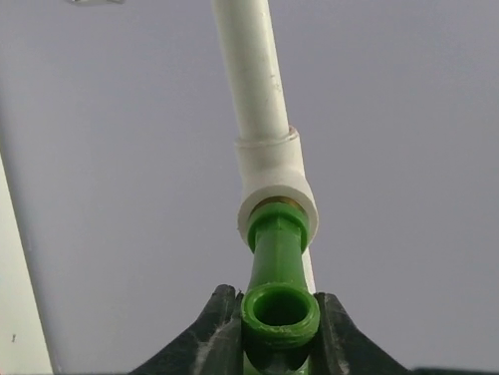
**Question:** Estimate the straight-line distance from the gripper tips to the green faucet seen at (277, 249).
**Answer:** 2.1 cm.

